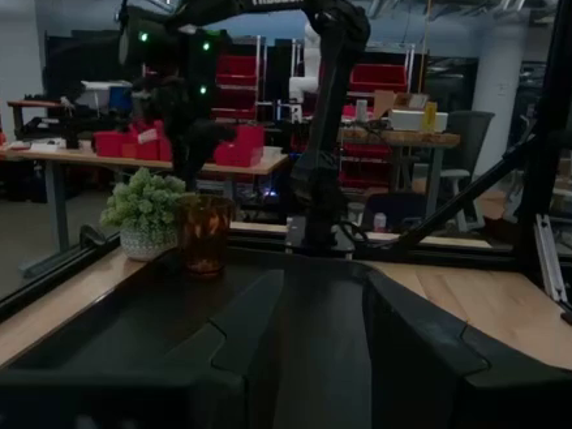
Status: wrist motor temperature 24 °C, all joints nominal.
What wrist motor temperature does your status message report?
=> 24 °C
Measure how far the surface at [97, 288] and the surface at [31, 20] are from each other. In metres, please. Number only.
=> 5.65
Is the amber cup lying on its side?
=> No, the amber cup is standing upright.
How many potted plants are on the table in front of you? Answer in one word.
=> One
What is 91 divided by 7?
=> It is 13.
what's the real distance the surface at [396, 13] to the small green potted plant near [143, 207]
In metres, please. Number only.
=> 4.90
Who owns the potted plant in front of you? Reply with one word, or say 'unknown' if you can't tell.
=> Unknown
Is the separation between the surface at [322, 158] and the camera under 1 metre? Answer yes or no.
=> yes
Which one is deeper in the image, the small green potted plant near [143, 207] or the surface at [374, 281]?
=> small green potted plant near [143, 207]
